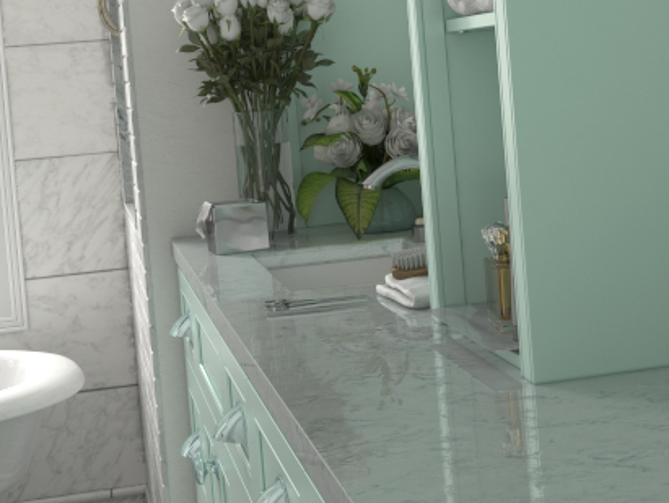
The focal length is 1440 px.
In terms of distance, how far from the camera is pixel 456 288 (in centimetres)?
217

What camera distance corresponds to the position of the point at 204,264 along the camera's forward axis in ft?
10.2

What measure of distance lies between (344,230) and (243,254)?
1.23 ft

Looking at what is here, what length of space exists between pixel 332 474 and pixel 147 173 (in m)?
2.25

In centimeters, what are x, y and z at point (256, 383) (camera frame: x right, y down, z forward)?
(-11, 18, 204)

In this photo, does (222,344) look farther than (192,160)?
No

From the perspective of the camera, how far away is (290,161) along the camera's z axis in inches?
134

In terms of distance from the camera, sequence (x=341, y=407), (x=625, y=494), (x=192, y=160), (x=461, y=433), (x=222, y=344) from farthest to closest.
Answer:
(x=192, y=160) → (x=222, y=344) → (x=341, y=407) → (x=461, y=433) → (x=625, y=494)

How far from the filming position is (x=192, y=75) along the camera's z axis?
142 inches

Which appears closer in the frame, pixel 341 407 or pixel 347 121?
pixel 341 407

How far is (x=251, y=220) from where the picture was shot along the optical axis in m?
3.24

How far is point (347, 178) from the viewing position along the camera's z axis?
11.4 ft

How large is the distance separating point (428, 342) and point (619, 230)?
1.34 feet

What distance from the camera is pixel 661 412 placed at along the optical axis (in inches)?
61.1

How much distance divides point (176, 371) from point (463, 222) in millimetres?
1661

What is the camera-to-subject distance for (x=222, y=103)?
362cm

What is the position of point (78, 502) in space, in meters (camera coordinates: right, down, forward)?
(-0.83, 0.81, 4.88)

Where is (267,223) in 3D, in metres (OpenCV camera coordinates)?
(-0.15, -0.07, 3.38)

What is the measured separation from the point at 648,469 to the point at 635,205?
0.46m

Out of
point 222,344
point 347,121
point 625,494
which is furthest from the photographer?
point 347,121

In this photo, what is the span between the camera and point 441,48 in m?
2.12

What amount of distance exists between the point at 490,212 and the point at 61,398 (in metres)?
2.07

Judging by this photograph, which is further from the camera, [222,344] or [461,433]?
[222,344]
